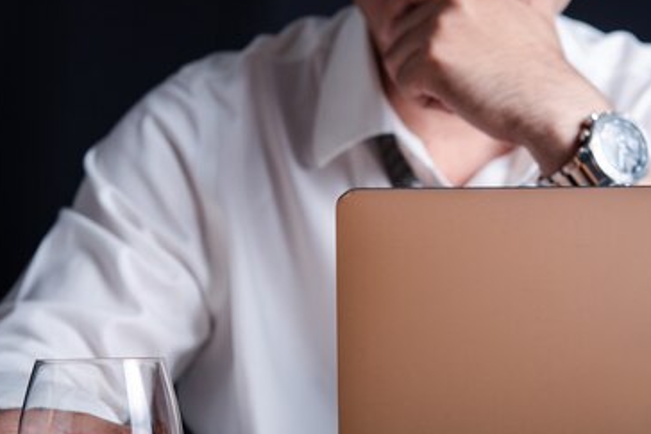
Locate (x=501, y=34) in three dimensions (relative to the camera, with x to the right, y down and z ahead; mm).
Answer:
(208, -215, 1580)

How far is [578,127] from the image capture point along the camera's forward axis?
4.67 ft

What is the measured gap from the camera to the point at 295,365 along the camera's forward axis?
1.84 meters

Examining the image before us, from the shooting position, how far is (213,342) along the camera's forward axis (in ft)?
6.21

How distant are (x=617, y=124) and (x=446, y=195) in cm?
59

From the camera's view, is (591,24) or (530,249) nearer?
(530,249)

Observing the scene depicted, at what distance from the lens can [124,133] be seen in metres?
1.89

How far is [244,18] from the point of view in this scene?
2374 millimetres

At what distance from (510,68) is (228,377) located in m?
0.62

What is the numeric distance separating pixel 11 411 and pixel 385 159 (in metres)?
0.91

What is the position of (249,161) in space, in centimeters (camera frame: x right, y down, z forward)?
(-11, -8, 188)

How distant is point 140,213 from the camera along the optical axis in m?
1.81

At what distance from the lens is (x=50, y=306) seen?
1.62m

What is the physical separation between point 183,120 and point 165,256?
0.69ft

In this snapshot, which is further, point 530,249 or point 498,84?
point 498,84

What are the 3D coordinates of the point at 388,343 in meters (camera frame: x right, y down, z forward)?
(0.04, 0.08, 0.86)

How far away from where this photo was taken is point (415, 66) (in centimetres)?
164

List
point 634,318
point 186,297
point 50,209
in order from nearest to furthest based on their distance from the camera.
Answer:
point 634,318, point 186,297, point 50,209

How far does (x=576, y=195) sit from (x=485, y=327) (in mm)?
104

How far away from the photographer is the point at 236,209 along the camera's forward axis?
1850mm

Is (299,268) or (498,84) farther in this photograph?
(299,268)

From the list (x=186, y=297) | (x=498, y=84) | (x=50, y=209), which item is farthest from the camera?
(x=50, y=209)

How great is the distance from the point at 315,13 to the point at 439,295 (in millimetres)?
1591
